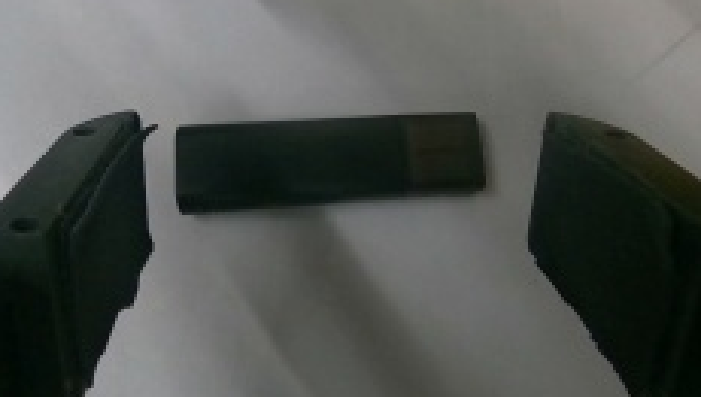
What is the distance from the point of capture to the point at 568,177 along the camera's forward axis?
3.77 inches

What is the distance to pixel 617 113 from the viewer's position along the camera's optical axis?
0.463ft

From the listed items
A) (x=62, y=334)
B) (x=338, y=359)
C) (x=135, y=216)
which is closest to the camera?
(x=62, y=334)

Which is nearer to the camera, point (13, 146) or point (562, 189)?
point (562, 189)

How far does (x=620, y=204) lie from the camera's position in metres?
0.086

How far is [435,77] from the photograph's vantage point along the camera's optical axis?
0.467ft

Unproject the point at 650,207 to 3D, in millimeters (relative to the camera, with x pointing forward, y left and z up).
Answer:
(80, -34, -1)

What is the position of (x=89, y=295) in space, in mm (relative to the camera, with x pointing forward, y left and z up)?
(75, 30, -11)

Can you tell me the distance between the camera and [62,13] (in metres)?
0.144

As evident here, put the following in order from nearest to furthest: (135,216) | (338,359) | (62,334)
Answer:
(62,334), (135,216), (338,359)

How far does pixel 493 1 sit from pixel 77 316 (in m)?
0.112

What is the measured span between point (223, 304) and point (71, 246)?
0.065m

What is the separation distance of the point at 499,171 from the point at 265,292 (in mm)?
54

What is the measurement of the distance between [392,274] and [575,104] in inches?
2.06

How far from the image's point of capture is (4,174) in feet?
0.449

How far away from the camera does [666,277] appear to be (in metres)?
0.078

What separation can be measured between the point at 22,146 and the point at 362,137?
2.93 inches

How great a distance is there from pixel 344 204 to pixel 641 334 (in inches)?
2.61

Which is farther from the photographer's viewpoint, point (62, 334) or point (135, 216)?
point (135, 216)

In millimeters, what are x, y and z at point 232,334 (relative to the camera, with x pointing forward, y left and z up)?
(131, 24, -27)

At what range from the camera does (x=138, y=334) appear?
5.16 inches

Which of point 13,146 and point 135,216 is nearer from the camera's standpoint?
point 135,216

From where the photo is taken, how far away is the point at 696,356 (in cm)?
7.7
